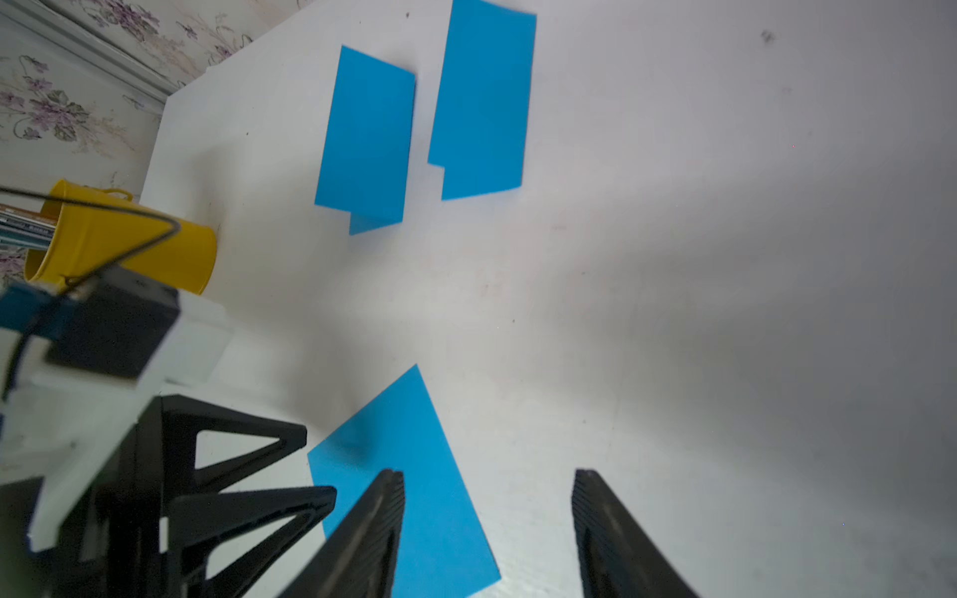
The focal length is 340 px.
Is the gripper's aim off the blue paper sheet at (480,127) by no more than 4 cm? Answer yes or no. no
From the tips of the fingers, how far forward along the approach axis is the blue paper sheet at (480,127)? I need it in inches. About 6.6 in.
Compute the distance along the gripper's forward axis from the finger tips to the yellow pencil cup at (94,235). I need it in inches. Something like 9.0 in.
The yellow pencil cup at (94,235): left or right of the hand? Left, that's it.
